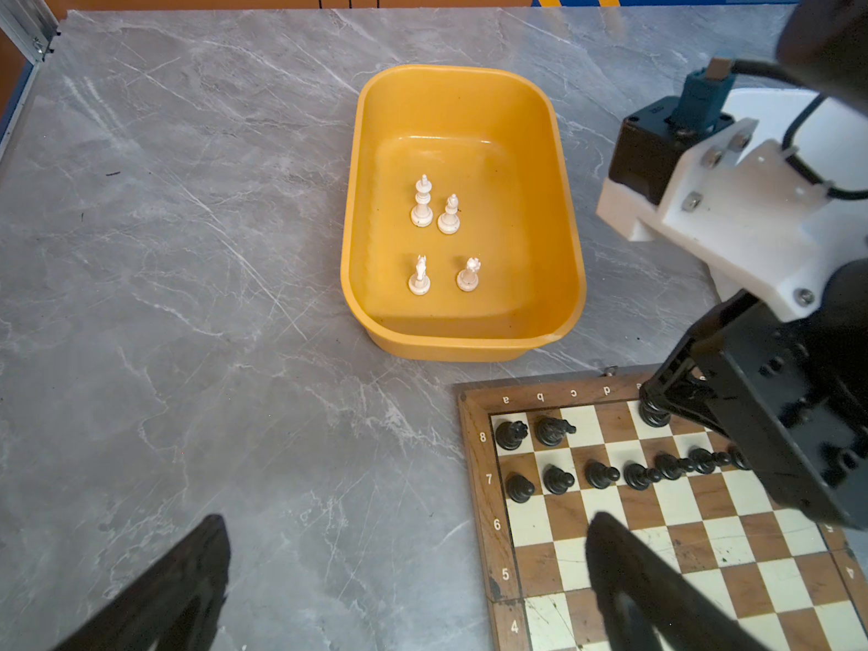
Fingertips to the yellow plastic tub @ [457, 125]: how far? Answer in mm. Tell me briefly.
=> Something like 358 millimetres.
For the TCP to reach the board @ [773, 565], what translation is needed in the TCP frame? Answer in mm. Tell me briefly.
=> Should be 232 millimetres right, 146 millimetres down and 82 millimetres forward.
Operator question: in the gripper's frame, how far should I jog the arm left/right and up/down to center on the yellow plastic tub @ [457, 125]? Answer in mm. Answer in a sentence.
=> To center the yellow plastic tub @ [457, 125] on the tool axis, the gripper moves 52 millimetres right and 87 millimetres up.
